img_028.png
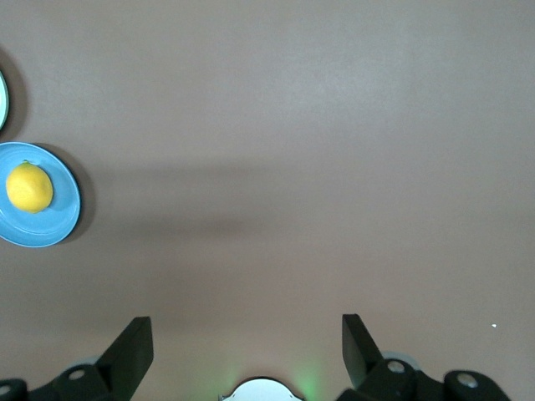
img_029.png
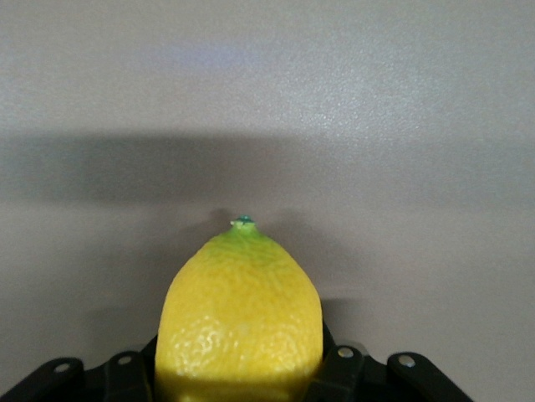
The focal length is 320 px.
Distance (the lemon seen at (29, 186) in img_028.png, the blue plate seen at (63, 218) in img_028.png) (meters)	0.086
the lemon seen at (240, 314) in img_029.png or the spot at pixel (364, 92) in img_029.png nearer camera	lemon seen at (240, 314) in img_029.png
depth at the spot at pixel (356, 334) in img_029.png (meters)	0.160
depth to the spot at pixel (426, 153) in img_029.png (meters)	0.142
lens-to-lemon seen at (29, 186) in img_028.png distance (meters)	0.548
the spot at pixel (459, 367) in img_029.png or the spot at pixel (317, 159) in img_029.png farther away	spot at pixel (459, 367) in img_029.png
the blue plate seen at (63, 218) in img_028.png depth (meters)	0.609
